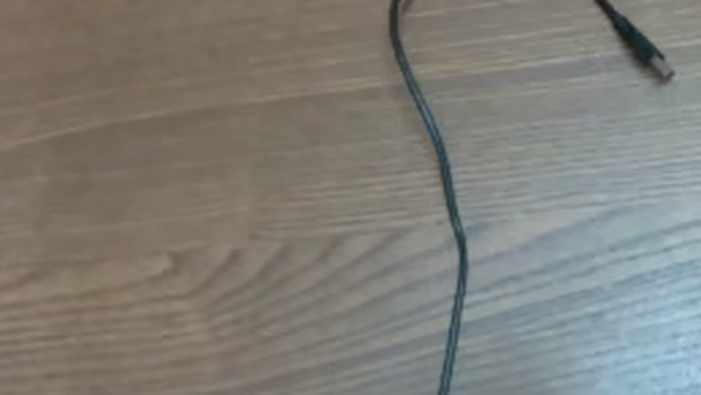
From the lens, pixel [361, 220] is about 0.520 meters away.
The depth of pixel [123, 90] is 0.581 meters.
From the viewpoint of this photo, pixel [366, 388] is 0.491 meters away.
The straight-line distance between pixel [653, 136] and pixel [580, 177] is 0.049 meters.
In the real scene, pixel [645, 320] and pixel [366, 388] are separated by 0.159 meters, point to point.
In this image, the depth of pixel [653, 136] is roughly 0.492 meters.
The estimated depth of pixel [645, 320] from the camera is 0.464 meters.
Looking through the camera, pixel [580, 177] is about 0.496 meters away.
